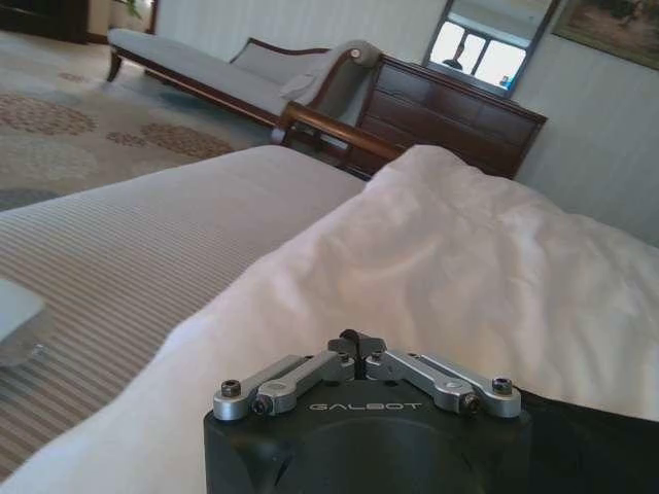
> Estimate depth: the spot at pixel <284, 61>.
Around 322.5 centimeters
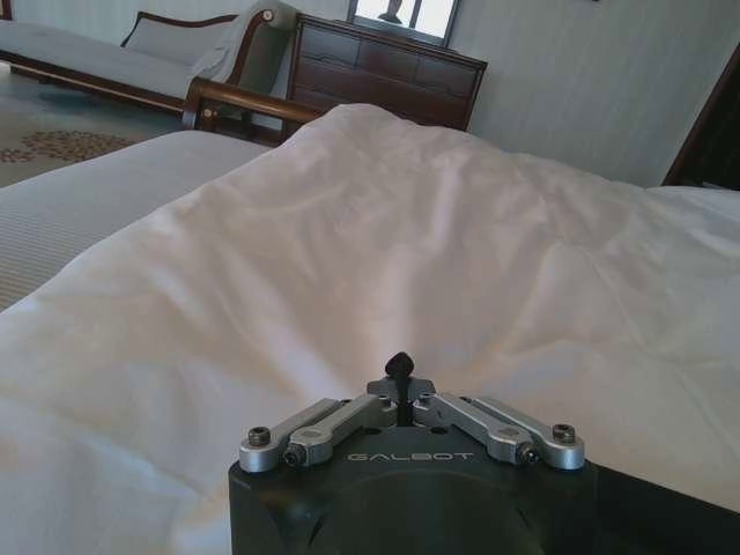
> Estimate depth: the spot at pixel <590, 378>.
Around 33.8 centimeters
